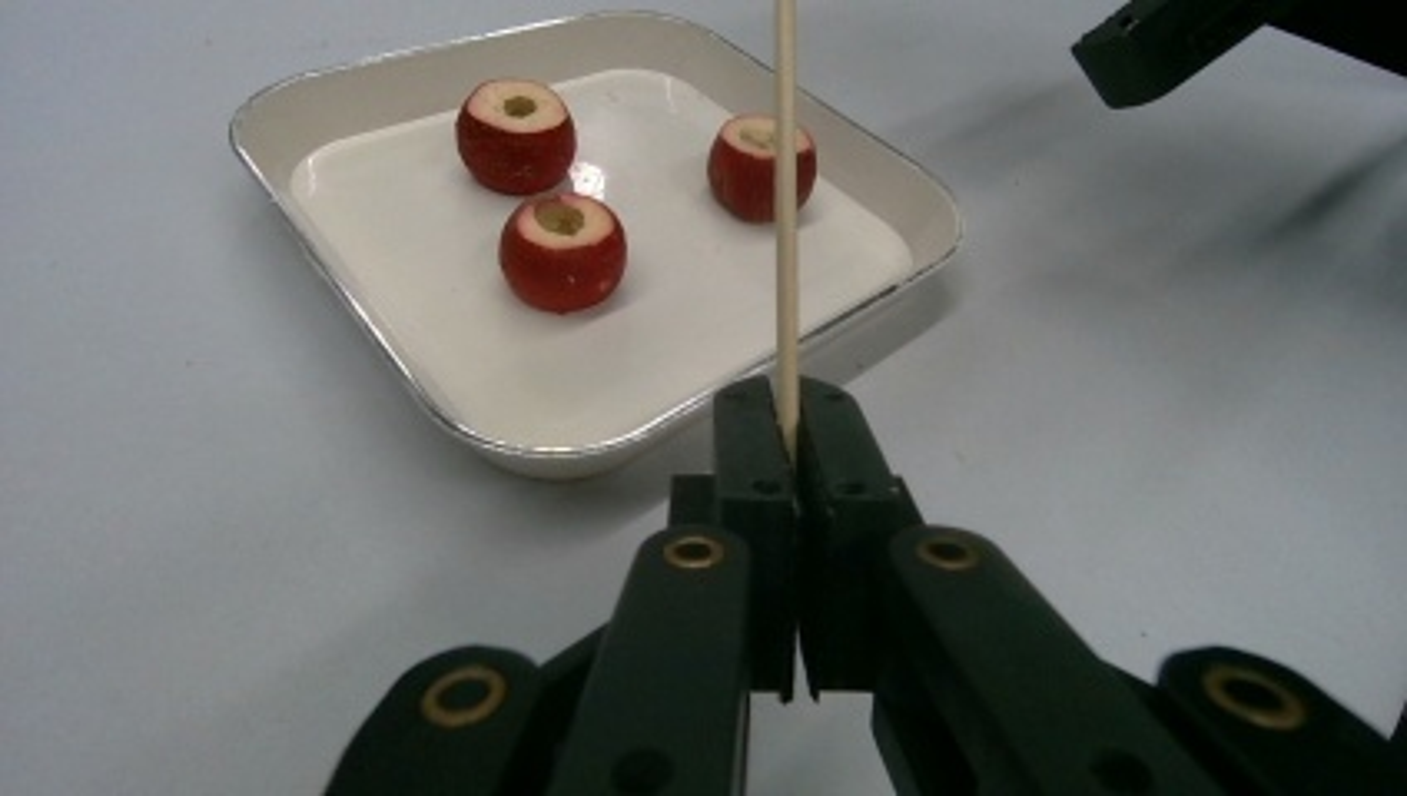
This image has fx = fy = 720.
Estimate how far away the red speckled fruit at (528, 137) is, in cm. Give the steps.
True size ~ 3.1 cm
Edge pixels: (456, 137), (575, 137)
Apparent size = 575 - 456 = 119 px
Distance = focal length * true size / apparent size = 720 * 3.1 / 119 = 18.8 cm
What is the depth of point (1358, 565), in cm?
15.7
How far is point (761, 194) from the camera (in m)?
0.193
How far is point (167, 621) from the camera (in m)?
0.118
